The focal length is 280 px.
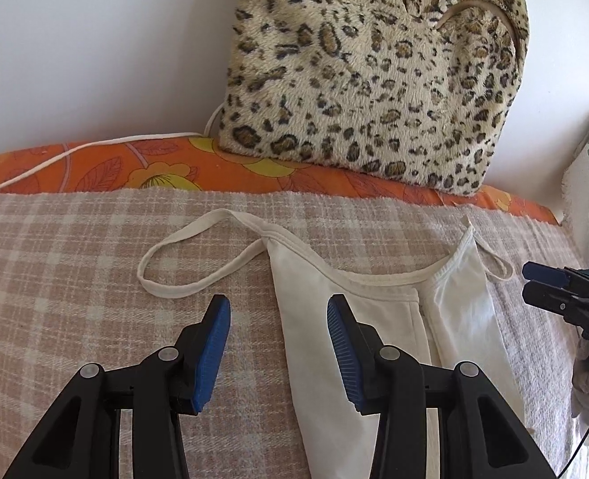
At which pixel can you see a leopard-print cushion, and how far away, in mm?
(374, 68), 225 mm

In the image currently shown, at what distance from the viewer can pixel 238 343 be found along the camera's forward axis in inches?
6.10

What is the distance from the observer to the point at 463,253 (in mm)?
220

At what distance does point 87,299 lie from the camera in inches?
5.53

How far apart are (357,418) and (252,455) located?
2.48 inches

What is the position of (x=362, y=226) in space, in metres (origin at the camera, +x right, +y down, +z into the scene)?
(0.061, -0.011, 0.239)

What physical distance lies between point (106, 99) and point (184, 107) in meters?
0.111

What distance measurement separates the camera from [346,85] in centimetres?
23.2

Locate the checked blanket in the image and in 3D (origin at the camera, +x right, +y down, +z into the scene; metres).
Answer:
[61, 292], at (-0.158, 0.038, 0.135)

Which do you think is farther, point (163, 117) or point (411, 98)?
point (163, 117)

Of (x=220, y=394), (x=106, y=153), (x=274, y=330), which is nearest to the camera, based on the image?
(x=220, y=394)

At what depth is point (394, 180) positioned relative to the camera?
301 millimetres

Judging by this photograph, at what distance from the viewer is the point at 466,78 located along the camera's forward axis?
233mm

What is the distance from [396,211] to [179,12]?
315 mm

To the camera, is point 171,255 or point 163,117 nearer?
point 171,255

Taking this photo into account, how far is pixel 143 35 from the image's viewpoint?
209mm

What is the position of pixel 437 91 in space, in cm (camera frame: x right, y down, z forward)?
(16.5, -16.5, 24.9)

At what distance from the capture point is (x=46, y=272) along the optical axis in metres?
0.138

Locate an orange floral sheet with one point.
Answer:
(151, 166)

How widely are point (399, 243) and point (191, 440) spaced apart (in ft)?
0.729
